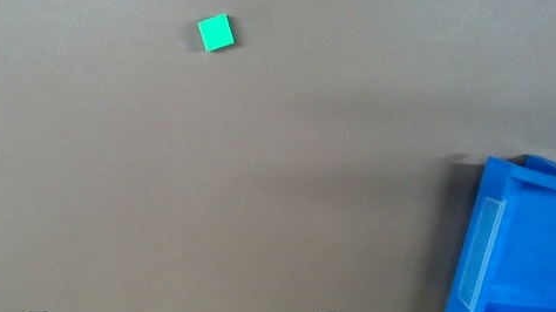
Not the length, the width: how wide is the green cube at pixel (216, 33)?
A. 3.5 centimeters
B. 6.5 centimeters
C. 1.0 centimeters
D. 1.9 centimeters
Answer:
A.
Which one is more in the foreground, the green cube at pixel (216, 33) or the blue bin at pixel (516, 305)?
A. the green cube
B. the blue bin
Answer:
A.
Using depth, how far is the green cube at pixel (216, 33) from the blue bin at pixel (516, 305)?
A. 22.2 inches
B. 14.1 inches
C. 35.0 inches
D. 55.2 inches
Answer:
A.
